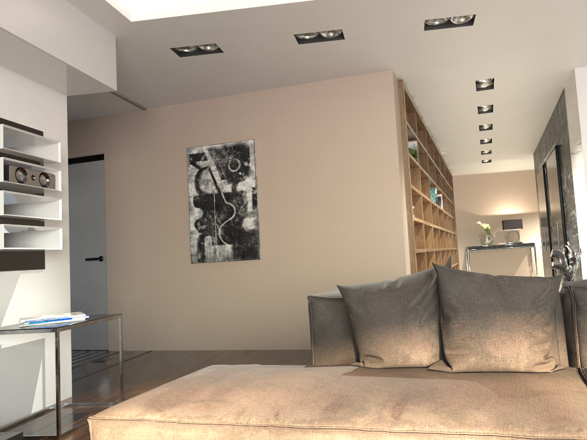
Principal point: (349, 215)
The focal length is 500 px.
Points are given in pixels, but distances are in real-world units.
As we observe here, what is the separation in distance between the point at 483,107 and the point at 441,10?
2.74 metres

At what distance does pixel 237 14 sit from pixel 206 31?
364mm

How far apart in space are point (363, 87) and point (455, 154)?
465 centimetres

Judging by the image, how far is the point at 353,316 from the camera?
197 cm

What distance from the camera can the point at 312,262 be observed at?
4.69 m

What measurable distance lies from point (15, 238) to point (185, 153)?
7.13ft

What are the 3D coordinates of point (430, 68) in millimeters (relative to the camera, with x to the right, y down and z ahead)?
(744, -1341, 4611)

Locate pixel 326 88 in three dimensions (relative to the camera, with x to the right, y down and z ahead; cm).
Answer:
(-21, -119, 475)

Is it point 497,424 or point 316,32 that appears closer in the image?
point 497,424

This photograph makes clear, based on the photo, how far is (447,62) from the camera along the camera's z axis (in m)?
4.49

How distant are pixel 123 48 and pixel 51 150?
1080mm

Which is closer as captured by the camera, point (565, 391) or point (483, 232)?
point (565, 391)

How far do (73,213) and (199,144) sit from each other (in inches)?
68.1

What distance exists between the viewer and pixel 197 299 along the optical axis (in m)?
5.00

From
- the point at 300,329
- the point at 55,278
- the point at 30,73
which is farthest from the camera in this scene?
the point at 300,329

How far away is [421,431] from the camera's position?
132 centimetres

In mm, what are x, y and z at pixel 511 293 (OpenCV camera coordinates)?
(579, 279, 1801)

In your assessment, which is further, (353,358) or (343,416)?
(353,358)

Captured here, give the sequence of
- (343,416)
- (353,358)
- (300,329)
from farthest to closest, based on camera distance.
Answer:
(300,329) → (353,358) → (343,416)

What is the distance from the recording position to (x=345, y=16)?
11.5 ft

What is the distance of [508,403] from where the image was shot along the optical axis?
4.61ft

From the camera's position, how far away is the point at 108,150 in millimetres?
5402

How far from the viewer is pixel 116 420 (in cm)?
159
